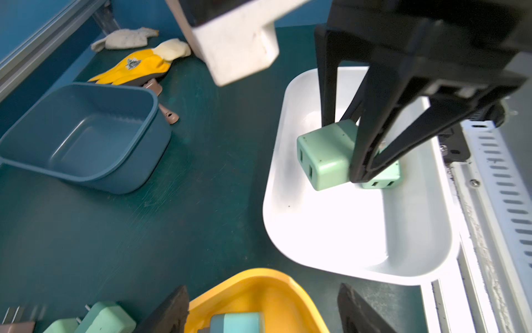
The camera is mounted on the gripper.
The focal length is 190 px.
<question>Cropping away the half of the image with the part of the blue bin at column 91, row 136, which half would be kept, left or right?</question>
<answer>Right</answer>
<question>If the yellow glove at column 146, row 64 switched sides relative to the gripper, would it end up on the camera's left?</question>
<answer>No</answer>
